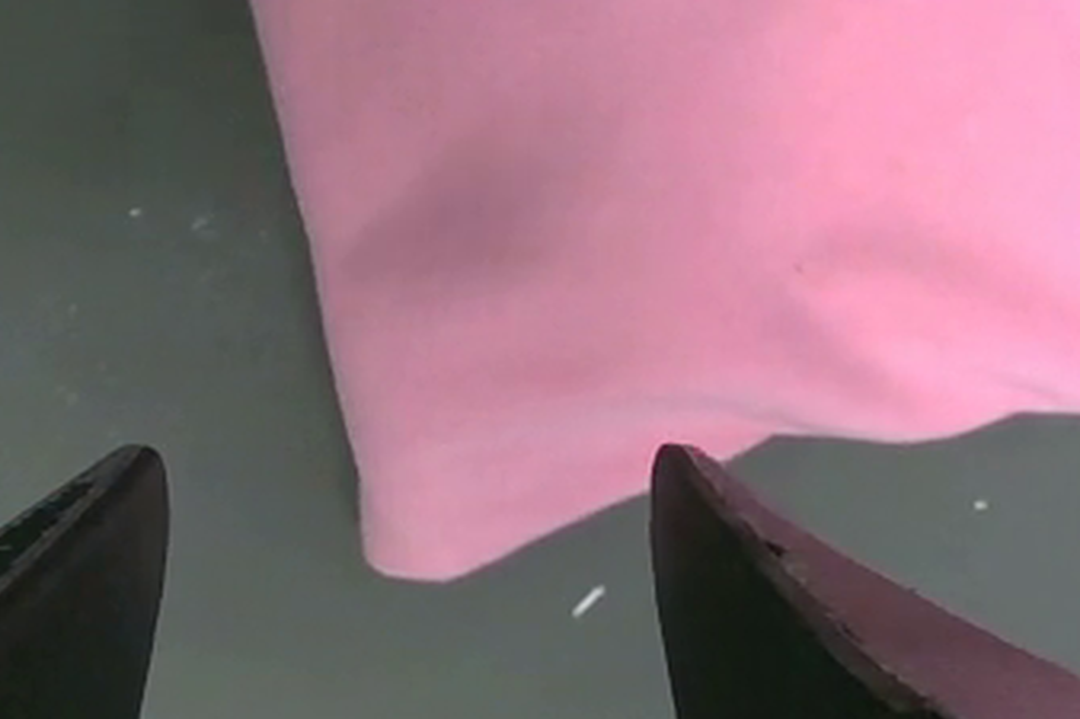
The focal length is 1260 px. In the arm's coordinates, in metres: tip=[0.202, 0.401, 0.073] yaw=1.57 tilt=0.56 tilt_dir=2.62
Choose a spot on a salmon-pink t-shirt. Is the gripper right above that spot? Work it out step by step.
Salmon-pink t-shirt: at (790, 4)
Going straight down, the gripper lands at: (330, 340)
Error right in the image ≈ 0.065 m
Error up in the image ≈ 0.047 m
Image right, in the arm's axes = (cos(yaw), sin(yaw)) = (cos(1.57), sin(1.57)) = (0.001, 1.000)
Image up, in the arm's axes = (-sin(yaw), cos(yaw)) = (-1.000, 0.001)
Move = error right * image right + error up * image up = 0.065 * (0.001, 1.000) + 0.047 * (-1.000, 0.001) = (-0.047, 0.065) m
Goal = tip + move = (0.202, 0.401) + (-0.047, 0.065) = (0.155, 0.466) m
Distance to move = sqrt((-0.047)^2 + 0.065^2) = 0.080 m
Lined up (within 0.02 m)? 0.080 >= 0.02, so no
